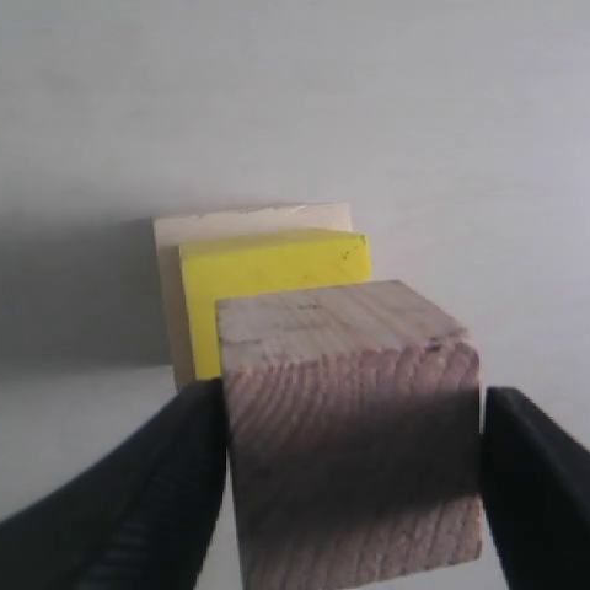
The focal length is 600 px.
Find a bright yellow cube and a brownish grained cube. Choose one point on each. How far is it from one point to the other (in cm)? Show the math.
Bright yellow cube: pixel (300, 258), depth: about 19.1 cm
Brownish grained cube: pixel (352, 381), depth: about 10.3 cm
Offset across the image: about 2.8 cm
Depth offset = 19.1 - 10.3 = 8.8 cm
Distance = sqrt(offset across the image^2 + depth offset^2) = sqrt(2.8^2 + 8.8^2) = 9.2 cm
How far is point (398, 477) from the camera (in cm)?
8.3
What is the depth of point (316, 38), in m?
0.321
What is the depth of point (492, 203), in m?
0.358
